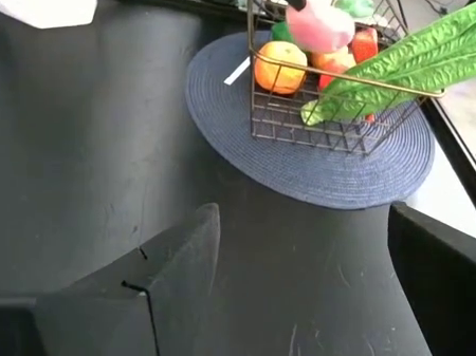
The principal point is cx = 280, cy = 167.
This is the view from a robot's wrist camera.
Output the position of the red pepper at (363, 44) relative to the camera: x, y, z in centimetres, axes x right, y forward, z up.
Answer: (9.7, 38.9, 13.3)
